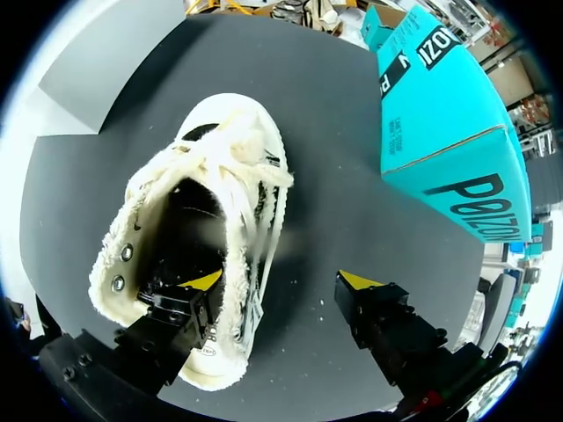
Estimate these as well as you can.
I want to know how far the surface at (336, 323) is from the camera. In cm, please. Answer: 16.4 cm.
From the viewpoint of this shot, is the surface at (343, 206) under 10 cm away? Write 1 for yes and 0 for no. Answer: 0
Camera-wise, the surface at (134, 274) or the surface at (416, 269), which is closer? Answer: The surface at (134, 274).
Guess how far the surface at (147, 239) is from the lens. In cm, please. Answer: 8.3 cm.
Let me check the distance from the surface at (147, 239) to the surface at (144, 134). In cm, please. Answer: 14.6 cm.
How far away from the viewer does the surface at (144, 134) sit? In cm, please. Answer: 15.3 cm.
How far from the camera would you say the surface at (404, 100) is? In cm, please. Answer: 15.0 cm.
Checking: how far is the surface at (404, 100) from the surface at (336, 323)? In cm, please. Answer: 25.7 cm.
